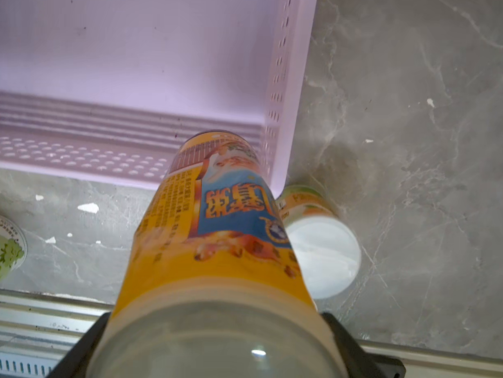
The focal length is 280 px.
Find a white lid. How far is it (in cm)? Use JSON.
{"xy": [325, 245], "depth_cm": 23.8}
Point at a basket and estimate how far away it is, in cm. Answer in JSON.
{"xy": [110, 39], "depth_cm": 29.5}
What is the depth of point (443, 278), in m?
0.332
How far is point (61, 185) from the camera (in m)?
0.341
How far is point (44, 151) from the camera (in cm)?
28.1
